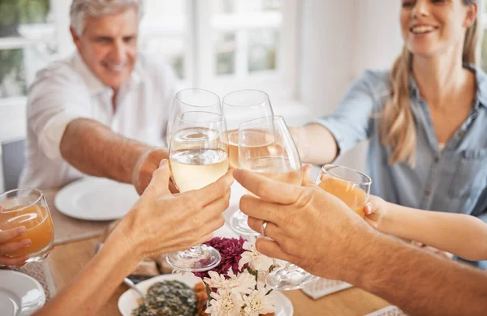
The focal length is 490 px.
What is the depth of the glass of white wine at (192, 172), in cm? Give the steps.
Endpoints: (200, 110), (195, 272)
True size ≈ 30.3 cm
Size in the image = √((200 - 195)² + (272 - 110)²) = 162 px
Distance = focal length × true size / size in the image = 490 × 30.3 / 162 = 91.6 cm
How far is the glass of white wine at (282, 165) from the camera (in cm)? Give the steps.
Endpoints: (259, 118), (299, 288)
True size ≈ 32.7 cm
Size in the image = √((299 - 259)² + (288 - 118)²) = 175 px
Distance = focal length × true size / size in the image = 490 × 32.7 / 175 = 91.6 cm
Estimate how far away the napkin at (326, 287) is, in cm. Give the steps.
Endpoints: (301, 290), (352, 285)
True size ≈ 12.6 cm
Size in the image = √((352 - 301)² + (290 - 285)²) = 51 px
Distance = focal length × true size / size in the image = 490 × 12.6 / 51 = 121.1 cm
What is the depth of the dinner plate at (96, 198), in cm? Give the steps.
Endpoints: (55, 195), (134, 203)
True size ≈ 27.9 cm
Size in the image = √((134 - 55)² + (203 - 195)²) = 79 px
Distance = focal length × true size / size in the image = 490 × 27.9 / 79 = 173.1 cm
